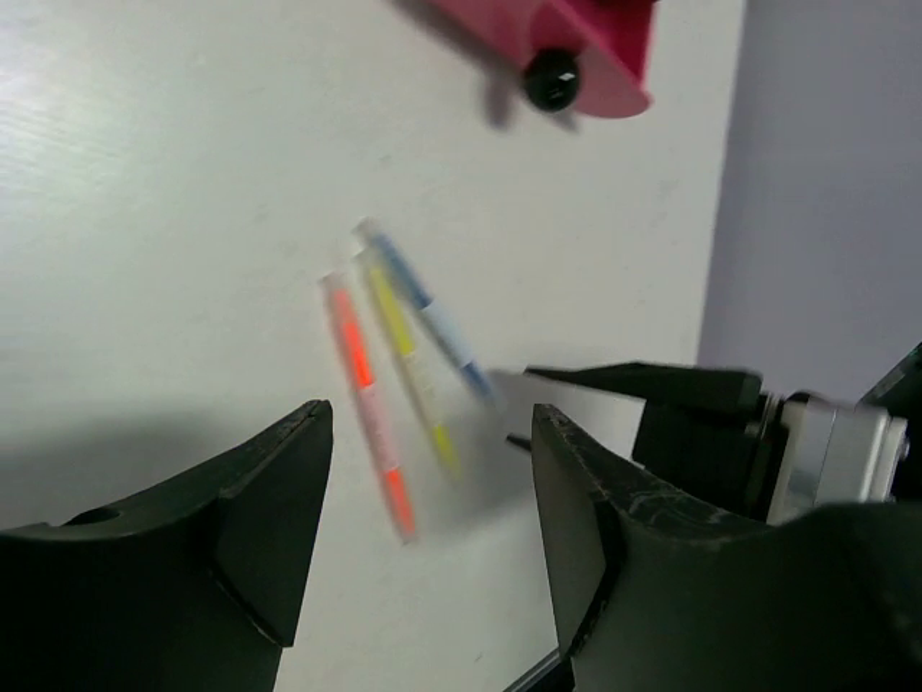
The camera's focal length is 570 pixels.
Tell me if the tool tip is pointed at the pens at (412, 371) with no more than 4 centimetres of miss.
nope
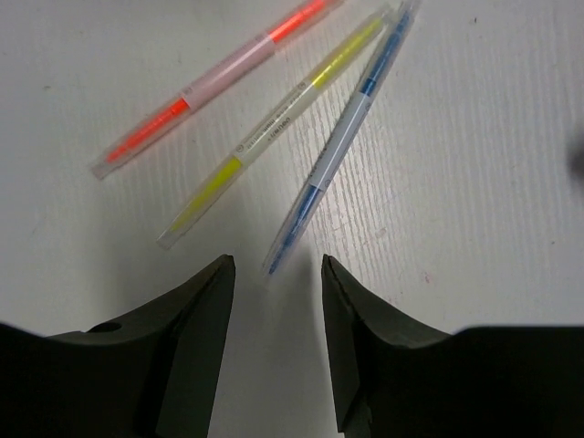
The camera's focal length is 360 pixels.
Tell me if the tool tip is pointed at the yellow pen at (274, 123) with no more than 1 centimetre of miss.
nope
